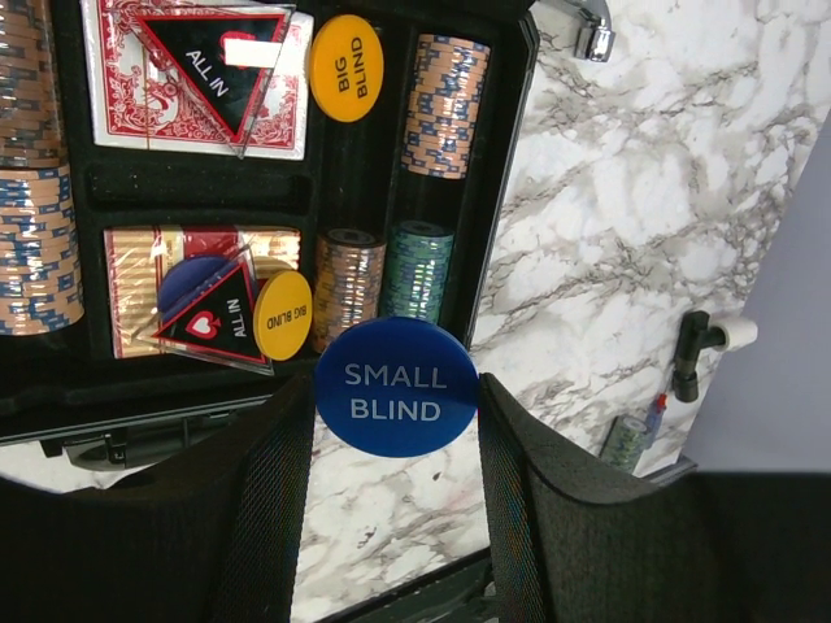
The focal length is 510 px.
Quick one: fingertip distance to the yellow disc at pixel 347,55? A rough figure will do. Reply in plain English. -> From the fingertips, the distance to the yellow disc at pixel 347,55 comes to 177 millimetres.
Tell me the gap between the fingertips and the blue disc at pixel 396,382. A rough figure will do. Reply in plain English. -> The Euclidean distance from the gripper fingertips to the blue disc at pixel 396,382 is 3 millimetres.
